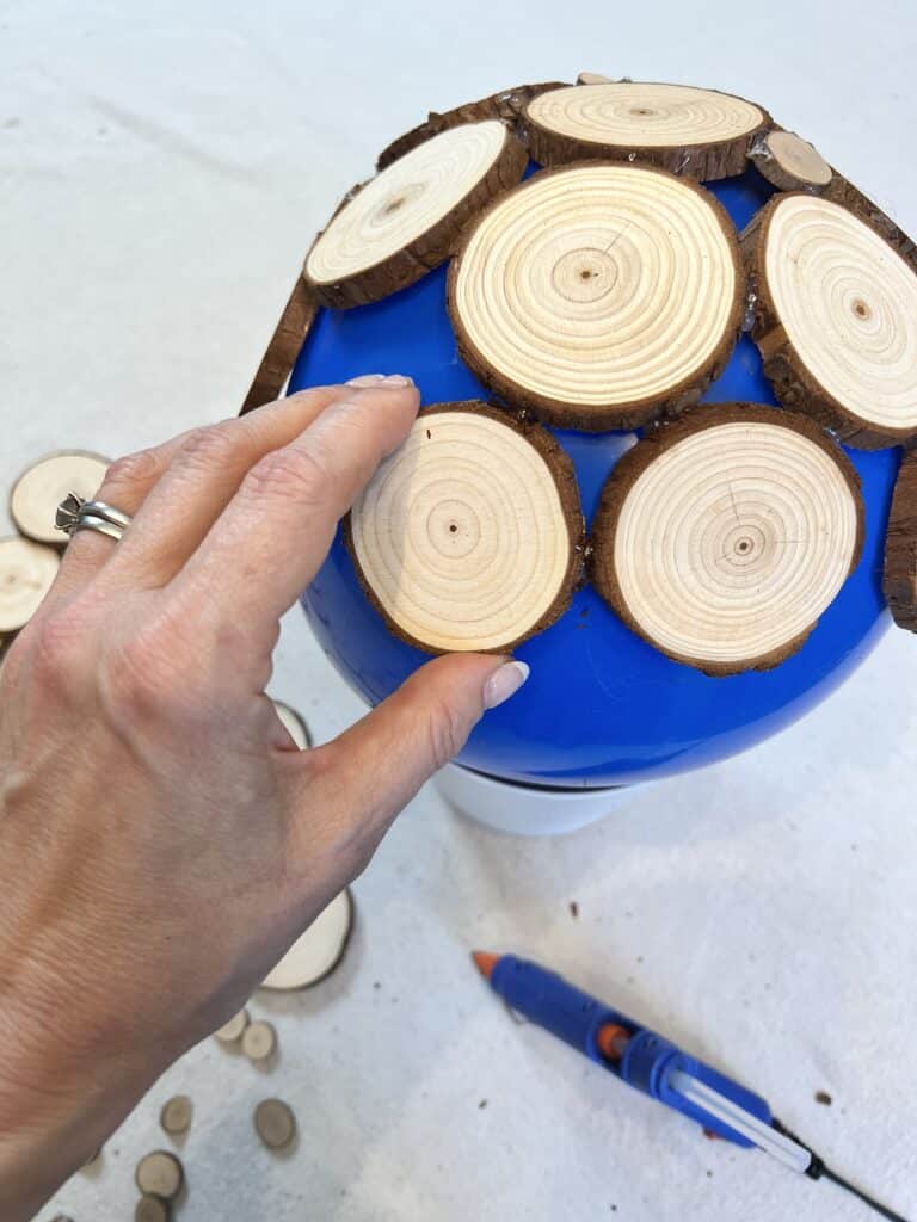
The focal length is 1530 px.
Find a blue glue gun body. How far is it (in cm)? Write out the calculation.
Pixel: (638, 1050)
Edges: (493, 969), (769, 1123)
Size in the image = √((769 - 493)² + (1123 - 969)²) = 316 px
Physical size ≈ 12.7 cm
Distance from the camera = focal length · physical size / size in the image = 1530 · 12.7 / 316 = 61.5 cm
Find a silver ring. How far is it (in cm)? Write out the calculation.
Pixel: (91, 517)
Edges: (57, 511), (130, 523)
Size in the image = √((130 - 57)² + (523 - 511)²) = 74 px
Physical size ≈ 2.1 cm
Distance from the camera = focal length · physical size / size in the image = 1530 · 2.1 / 74 = 43.4 cm
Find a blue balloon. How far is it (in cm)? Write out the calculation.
Pixel: (589, 646)
Edges: (305, 347), (769, 733)
Size in the image = √((769 - 305)² + (733 - 347)²) = 604 px
Physical size ≈ 18.0 cm
Distance from the camera = focal length · physical size / size in the image = 1530 · 18.0 / 604 = 45.6 cm
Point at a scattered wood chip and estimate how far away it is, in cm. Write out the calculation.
Pixel: (315, 949)
Edges: (281, 988), (352, 901)
Size in the image = √((352 - 281)² + (988 - 901)²) = 112 px
Physical size ≈ 4.8 cm
Distance from the camera = focal length · physical size / size in the image = 1530 · 4.8 / 112 = 65.6 cm
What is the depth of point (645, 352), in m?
0.407
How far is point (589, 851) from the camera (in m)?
0.673
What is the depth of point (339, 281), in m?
0.448
